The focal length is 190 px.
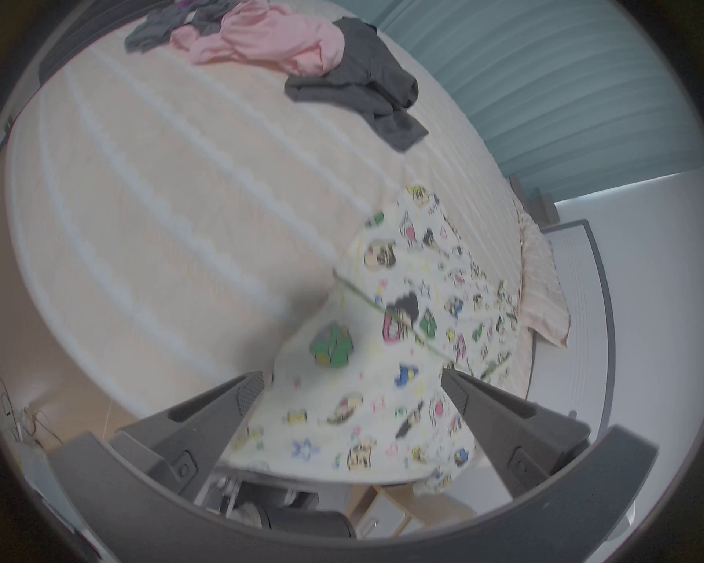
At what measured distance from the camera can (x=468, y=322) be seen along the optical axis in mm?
326

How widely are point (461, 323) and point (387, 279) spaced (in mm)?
194

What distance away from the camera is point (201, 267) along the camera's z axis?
132mm

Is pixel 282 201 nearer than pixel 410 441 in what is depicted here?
Yes

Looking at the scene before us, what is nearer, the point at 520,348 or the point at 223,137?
the point at 223,137

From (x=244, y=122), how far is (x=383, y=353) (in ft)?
1.018

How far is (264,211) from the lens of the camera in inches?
6.51

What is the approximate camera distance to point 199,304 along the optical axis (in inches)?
5.04

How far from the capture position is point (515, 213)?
2.505 feet

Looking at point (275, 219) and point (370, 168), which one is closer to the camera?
point (275, 219)

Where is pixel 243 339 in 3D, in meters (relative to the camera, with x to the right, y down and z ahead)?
(-0.091, 0.048, 0.143)

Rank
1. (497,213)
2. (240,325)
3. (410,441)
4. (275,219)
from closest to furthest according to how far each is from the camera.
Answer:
(240,325), (275,219), (410,441), (497,213)

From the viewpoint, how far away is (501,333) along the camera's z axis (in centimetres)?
42.8

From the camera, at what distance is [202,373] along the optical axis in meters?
0.121

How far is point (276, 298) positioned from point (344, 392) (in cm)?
11.7

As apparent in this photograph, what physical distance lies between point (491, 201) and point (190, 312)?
82.0 cm

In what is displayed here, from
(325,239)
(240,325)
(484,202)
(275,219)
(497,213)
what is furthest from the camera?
(497,213)

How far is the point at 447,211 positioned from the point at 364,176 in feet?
0.657

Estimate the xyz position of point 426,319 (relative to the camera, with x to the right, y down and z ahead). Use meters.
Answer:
(0.104, 0.053, 0.254)

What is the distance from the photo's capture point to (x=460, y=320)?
0.312m

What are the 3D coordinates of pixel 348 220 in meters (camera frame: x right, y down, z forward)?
(-0.004, -0.071, 0.213)

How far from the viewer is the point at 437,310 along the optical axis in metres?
0.273

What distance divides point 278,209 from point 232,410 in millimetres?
168
